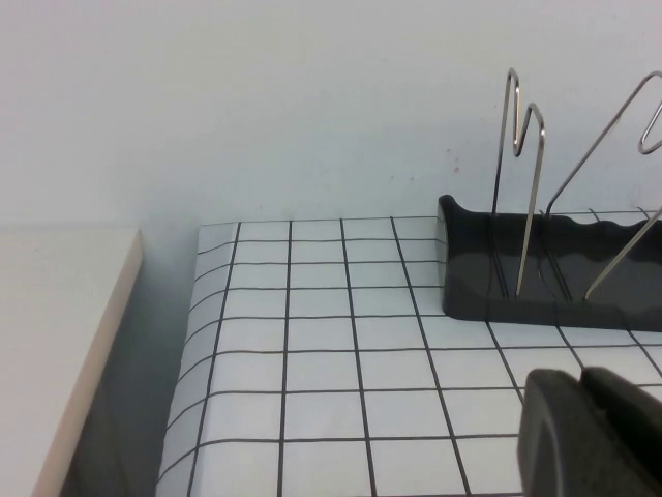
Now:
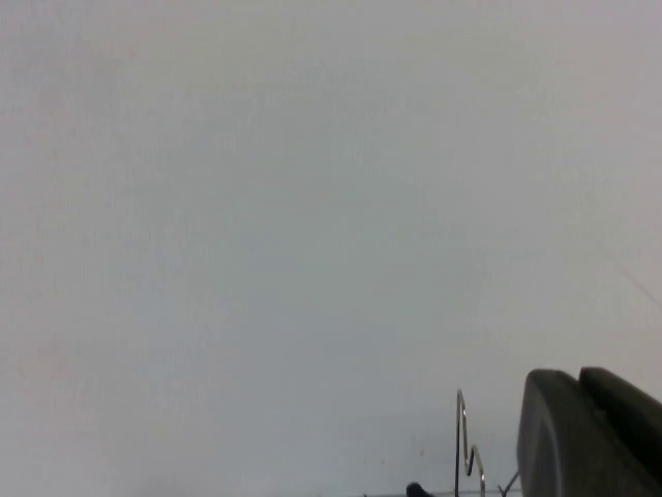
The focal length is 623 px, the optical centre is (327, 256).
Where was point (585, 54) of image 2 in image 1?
out of view
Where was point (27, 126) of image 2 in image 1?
out of view
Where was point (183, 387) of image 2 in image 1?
[184, 71]
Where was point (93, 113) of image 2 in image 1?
out of view
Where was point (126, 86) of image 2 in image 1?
out of view
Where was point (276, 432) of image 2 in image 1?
[292, 133]
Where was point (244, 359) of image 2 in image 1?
[254, 38]
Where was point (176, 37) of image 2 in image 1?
out of view
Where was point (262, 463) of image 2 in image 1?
[276, 169]
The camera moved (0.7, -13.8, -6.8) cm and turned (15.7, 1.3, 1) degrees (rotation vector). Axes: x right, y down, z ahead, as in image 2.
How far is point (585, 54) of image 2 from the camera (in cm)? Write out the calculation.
In image 1: out of view, so can't triangulate
Depth by eye ~ 59.1 cm
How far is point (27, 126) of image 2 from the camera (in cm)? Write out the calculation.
In image 1: out of view, so can't triangulate
Depth by eye ~ 54.8 cm
